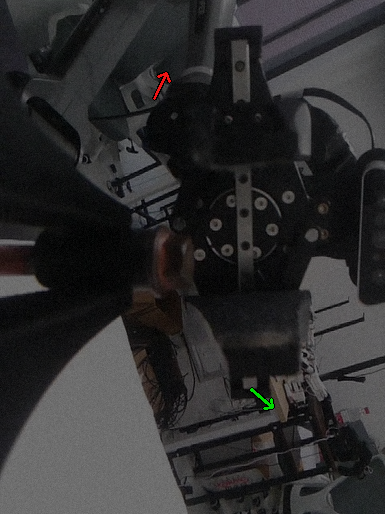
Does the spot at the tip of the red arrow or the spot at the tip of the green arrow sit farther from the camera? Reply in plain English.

Farther: the spot at the tip of the red arrow

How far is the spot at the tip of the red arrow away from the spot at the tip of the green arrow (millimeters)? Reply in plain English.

Roughly 1869 millimetres in a straight line.

